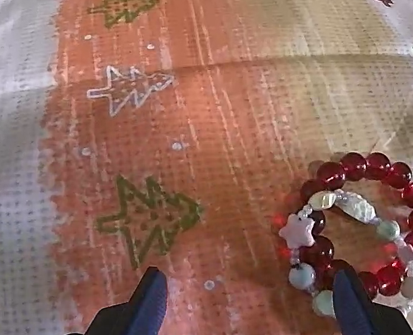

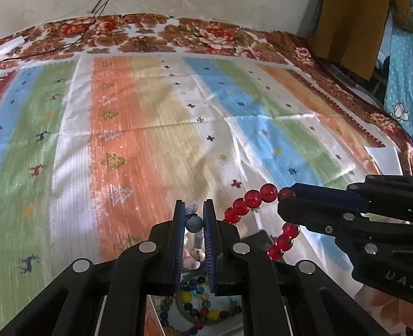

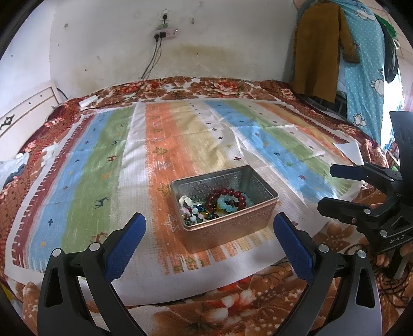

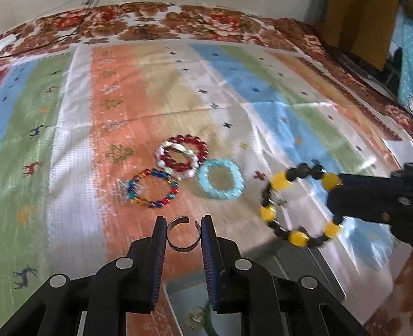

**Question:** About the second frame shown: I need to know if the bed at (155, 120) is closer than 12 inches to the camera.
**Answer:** No.

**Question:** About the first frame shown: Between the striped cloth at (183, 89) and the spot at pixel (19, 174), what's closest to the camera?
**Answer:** The spot at pixel (19, 174).

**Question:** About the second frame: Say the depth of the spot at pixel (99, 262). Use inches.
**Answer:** 8.6 inches.

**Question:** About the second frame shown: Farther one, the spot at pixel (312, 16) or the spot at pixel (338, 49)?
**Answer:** The spot at pixel (312, 16).

